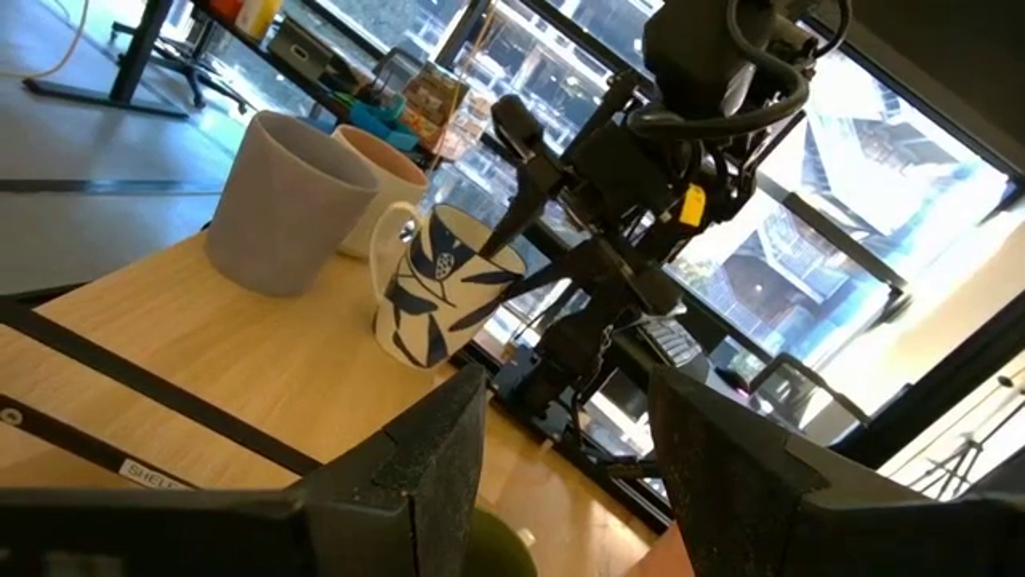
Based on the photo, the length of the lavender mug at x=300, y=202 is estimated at 118mm.
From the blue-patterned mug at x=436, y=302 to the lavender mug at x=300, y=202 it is 108mm.
